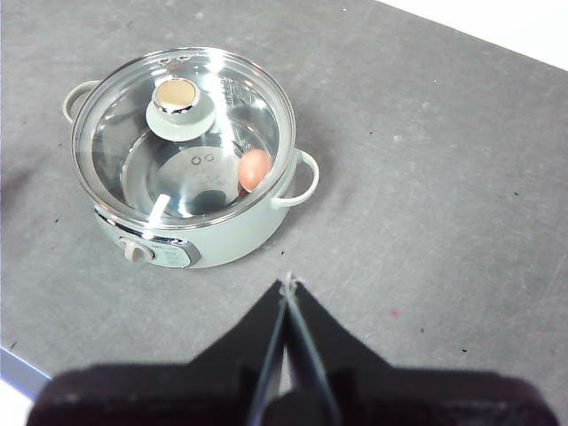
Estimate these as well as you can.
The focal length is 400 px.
1. Camera-wise, the egg at pixel (x=255, y=167) or the lid at pixel (x=182, y=133), which is closer? Reply in plain English.
It's the lid.
2. Say which is nearer to the lens: pixel (x=441, y=70) or the pot at pixel (x=222, y=240). Reply in plain English.
The nearer one is the pot at pixel (x=222, y=240).
3. Estimate the distance from the camera to pixel (x=329, y=326). Reply in plain English.
I'd estimate 3.8in.
4. how far apart the pot at pixel (x=222, y=240) and the egg at pixel (x=255, y=167)
Reply in plain English.
Around 4.1in.
